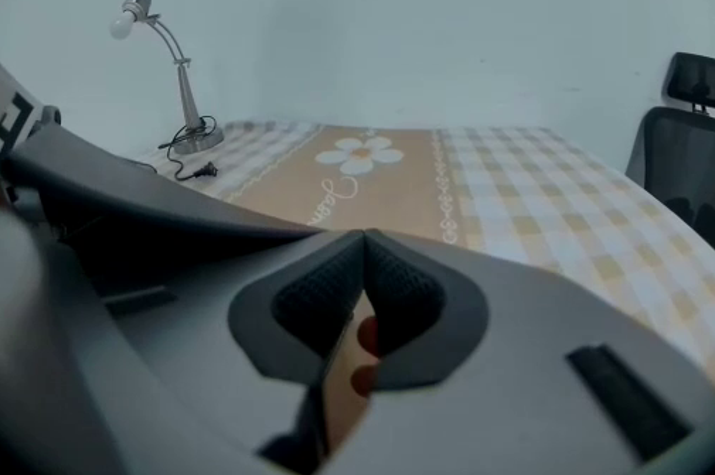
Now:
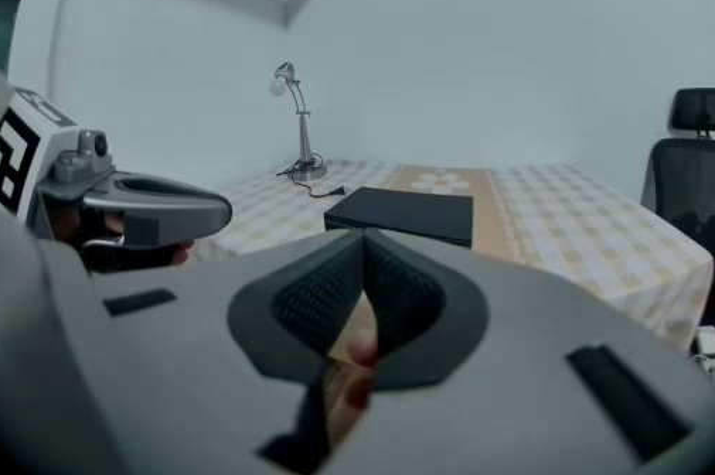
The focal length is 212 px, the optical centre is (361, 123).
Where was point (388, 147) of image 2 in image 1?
[303, 103]
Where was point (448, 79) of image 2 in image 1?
[379, 4]
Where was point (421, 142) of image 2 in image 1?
[344, 93]
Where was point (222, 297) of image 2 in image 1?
on the gripper
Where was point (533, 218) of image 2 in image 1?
[502, 234]
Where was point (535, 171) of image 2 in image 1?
[502, 136]
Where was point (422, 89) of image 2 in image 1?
[344, 19]
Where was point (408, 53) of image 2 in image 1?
out of view
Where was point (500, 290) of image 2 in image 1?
on the gripper
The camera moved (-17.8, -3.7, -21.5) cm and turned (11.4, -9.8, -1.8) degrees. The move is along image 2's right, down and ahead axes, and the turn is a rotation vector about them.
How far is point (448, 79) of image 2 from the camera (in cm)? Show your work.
Match in image 1: (379, 4)
Lens distortion: too large to triangulate
Depth ≈ 75.6 cm
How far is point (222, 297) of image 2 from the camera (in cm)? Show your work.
Match in image 1: it moves with the camera, so can't triangulate
Depth ≈ 4.1 cm
